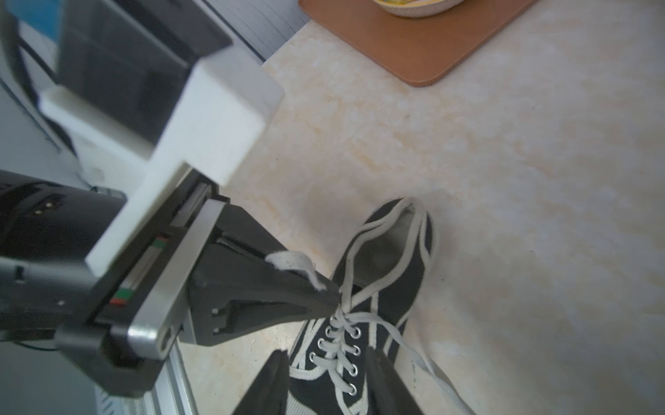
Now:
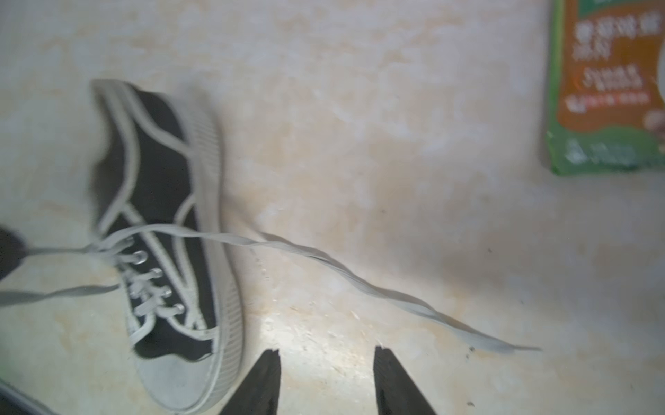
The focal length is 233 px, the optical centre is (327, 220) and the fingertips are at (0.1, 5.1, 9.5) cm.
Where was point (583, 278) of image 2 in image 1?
out of view
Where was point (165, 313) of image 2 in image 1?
[337, 382]
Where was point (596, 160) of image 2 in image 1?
out of view
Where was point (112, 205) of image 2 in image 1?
[369, 287]
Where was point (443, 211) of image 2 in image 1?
out of view
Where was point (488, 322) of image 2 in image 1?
out of view
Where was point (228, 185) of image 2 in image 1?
[420, 294]
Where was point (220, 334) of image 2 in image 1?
out of view
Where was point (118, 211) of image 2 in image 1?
[370, 294]
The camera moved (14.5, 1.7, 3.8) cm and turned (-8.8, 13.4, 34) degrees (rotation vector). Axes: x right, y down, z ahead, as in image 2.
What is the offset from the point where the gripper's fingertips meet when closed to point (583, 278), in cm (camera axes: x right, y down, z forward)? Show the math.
Same point in image 1: out of view, so can't triangulate
Depth by eye ≈ 15.8 cm
Right of the camera ≈ 17.4 cm
Down from the camera ≈ 3.7 cm
From the fingertips = (right, down, depth) - fingertips = (17.4, 3.7, 15.8) - (0.1, 5.1, 9.5) = (17.3, -1.4, 6.3) cm
Between the fingers? no
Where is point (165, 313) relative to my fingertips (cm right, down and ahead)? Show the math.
Same point in image 1: (337, 382)
Lens distortion: small
Without the rotation = (337, 382) rotated by (8.8, -13.4, -34) degrees = (357, 318)
Parallax in x = 357 - 165 = 192 px
Pixels from centre = 357 - 327 = 30 px
Depth = (focal length · move right - pixels from centre · move ahead) / parallax = (233 · 14.5 - 30 · 3.8) / 192 = (3378.5 - 114) / 192 = 3264.5 / 192 = 17.0 cm
Right of the camera ≈ -11.9 cm
Down from the camera ≈ 6.4 cm
From the fingertips = (right, down, depth) - fingertips = (-11.9, 6.4, 17.0) - (0.1, 5.1, 9.5) = (-12.0, 1.3, 7.5) cm
Between the fingers? no
